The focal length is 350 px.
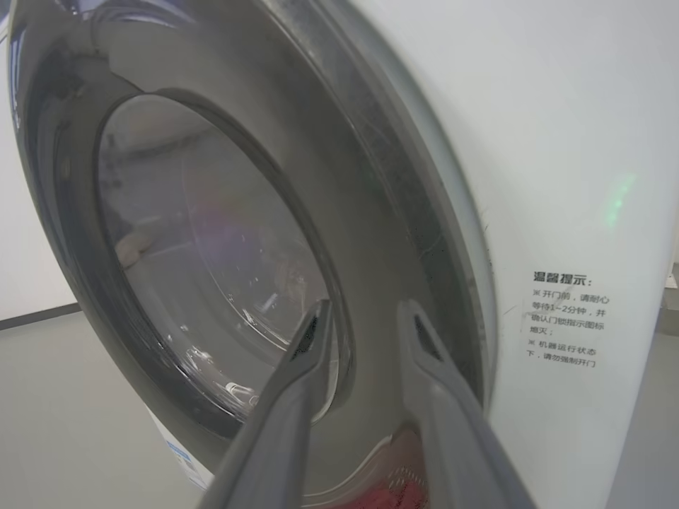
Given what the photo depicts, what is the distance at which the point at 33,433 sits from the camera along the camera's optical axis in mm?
806

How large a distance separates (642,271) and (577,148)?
4.9 cm

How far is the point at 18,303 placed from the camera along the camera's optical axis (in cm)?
142.1

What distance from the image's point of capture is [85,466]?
0.696 metres

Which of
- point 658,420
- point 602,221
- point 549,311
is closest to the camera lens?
point 602,221

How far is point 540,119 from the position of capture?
11.5 centimetres

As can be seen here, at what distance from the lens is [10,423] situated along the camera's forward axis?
85.4 cm

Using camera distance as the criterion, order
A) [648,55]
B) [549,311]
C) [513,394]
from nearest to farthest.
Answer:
[648,55], [549,311], [513,394]

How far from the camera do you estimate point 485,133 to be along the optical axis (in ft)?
0.416

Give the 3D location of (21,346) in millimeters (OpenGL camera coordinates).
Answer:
(-1136, -330, -1232)

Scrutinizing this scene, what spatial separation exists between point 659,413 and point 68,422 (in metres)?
1.265

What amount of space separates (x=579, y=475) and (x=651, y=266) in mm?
111

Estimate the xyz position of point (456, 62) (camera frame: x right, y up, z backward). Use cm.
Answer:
(4.3, 7.0, -12.4)

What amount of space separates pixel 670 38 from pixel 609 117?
25 millimetres

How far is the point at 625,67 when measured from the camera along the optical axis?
9.8 centimetres

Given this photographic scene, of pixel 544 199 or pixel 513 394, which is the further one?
pixel 513 394

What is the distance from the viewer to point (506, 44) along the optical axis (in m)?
0.113

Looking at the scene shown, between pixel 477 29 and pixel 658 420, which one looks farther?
pixel 658 420

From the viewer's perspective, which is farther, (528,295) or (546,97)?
(528,295)

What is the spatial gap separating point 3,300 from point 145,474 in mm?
1267

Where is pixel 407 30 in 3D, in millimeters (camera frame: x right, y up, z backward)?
(26, 85, -128)

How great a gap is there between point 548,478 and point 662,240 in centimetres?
13.1

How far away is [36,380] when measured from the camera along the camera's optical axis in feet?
3.348
